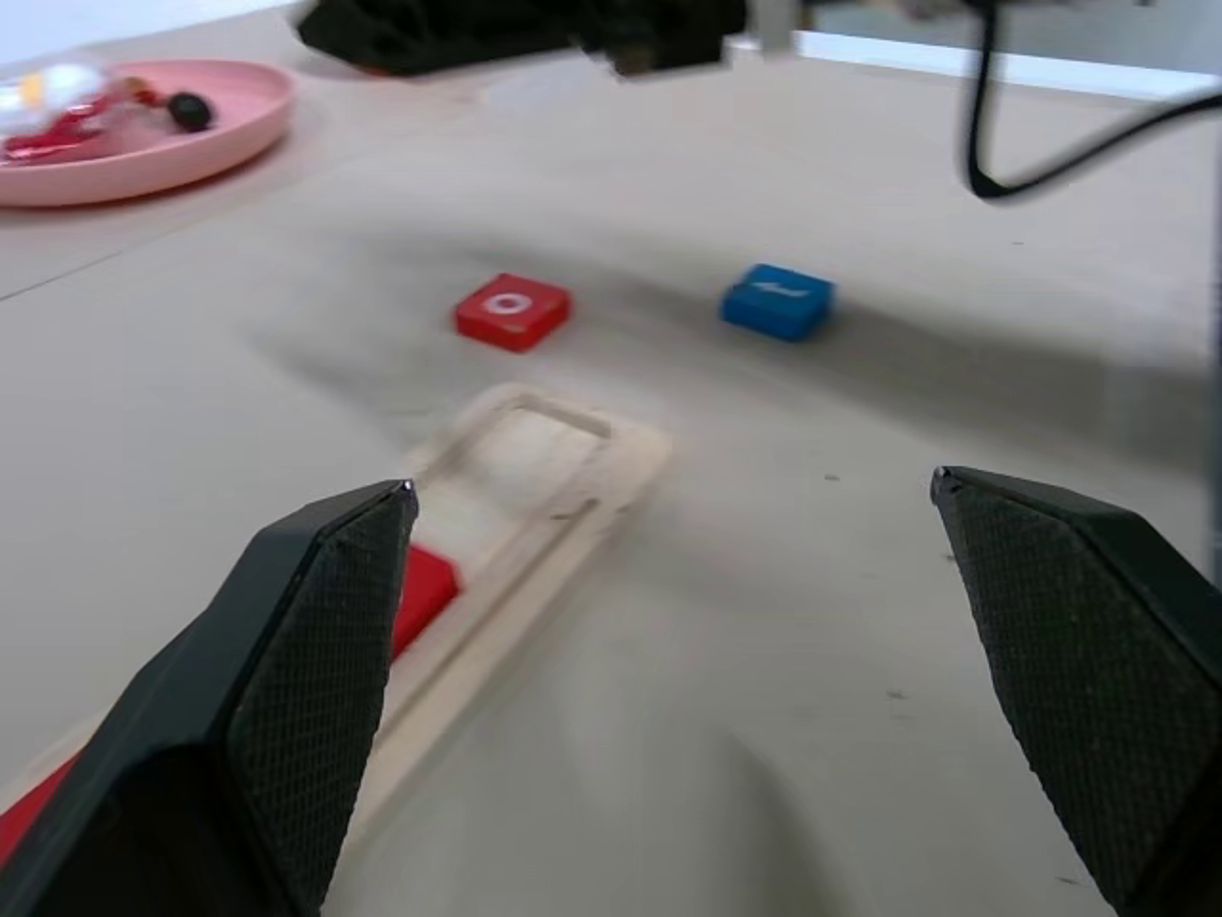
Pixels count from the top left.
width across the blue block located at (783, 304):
0.035 meters
